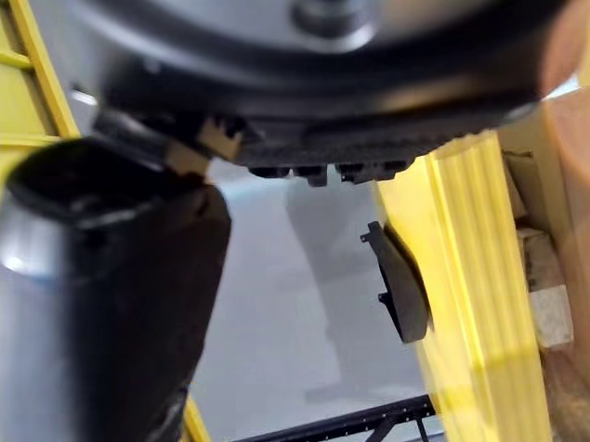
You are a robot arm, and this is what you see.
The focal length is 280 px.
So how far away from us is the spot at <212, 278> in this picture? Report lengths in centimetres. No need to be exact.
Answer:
6cm
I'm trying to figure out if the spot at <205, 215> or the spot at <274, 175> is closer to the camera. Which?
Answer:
the spot at <205, 215>
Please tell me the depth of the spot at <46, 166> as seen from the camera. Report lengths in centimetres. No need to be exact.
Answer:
4cm
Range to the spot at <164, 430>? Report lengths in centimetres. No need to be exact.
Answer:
6cm
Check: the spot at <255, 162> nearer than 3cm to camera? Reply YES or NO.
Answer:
NO
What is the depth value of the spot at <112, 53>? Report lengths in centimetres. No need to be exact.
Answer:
4cm
